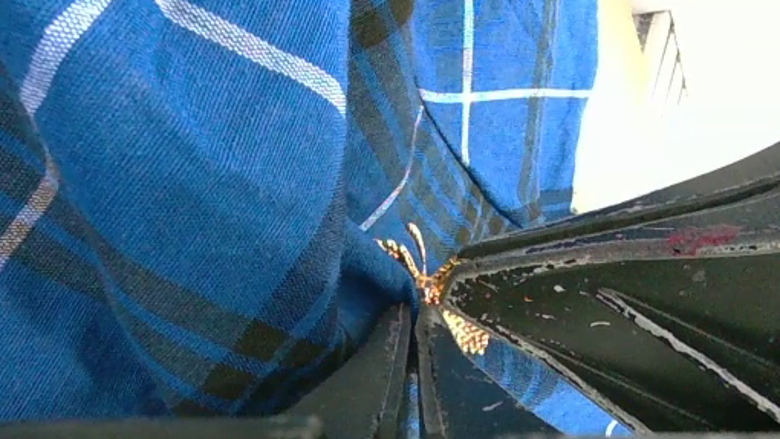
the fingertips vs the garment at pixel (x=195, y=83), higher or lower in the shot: Lower
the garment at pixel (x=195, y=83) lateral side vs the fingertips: Left
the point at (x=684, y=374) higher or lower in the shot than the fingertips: Lower
